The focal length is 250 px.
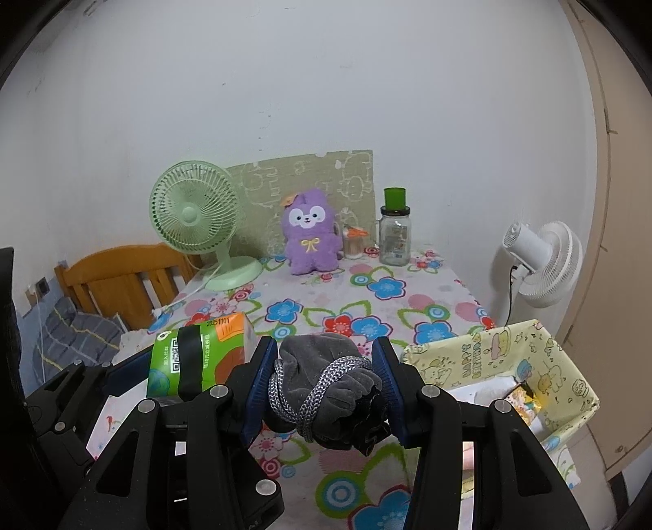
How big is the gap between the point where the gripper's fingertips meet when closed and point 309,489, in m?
0.193

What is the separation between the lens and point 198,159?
1.979 ft

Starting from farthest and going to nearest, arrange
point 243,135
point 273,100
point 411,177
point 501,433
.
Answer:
point 411,177 → point 243,135 → point 273,100 → point 501,433

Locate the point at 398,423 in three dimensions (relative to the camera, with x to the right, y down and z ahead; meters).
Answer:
(0.024, 0.046, 0.069)

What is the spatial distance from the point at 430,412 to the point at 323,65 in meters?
0.740

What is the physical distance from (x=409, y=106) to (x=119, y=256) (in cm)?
107.1

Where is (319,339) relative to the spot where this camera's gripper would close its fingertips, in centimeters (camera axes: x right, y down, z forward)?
(-0.3, -0.8, -1.4)

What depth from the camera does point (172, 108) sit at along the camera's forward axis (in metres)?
0.514

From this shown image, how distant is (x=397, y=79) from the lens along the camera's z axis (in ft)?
1.631

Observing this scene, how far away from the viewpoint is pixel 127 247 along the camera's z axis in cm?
68.5

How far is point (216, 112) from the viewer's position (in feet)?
1.772

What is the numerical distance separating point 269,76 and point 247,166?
0.273 m

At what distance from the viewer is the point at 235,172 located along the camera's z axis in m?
0.630

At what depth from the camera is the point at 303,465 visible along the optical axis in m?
0.220

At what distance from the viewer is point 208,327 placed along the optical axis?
0.143 metres

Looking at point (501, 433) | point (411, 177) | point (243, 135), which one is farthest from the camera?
point (411, 177)

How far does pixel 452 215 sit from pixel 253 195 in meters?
0.596

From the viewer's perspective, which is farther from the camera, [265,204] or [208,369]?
[265,204]

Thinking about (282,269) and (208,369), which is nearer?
(208,369)

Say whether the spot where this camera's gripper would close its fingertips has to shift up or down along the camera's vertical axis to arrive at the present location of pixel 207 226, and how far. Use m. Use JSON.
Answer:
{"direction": "up", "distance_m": 0.149}

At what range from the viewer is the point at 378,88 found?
515 millimetres

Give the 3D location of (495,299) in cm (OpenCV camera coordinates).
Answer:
(67.8, 8.0, 82.6)

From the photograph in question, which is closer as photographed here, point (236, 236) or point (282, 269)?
point (282, 269)

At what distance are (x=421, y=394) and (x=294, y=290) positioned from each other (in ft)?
1.619

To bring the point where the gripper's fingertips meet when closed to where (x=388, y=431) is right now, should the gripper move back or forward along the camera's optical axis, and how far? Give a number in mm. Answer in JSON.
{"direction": "back", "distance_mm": 47}

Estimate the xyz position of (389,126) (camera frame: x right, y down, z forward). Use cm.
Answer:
(17.7, -41.2, 56.9)

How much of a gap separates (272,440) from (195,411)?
240 millimetres
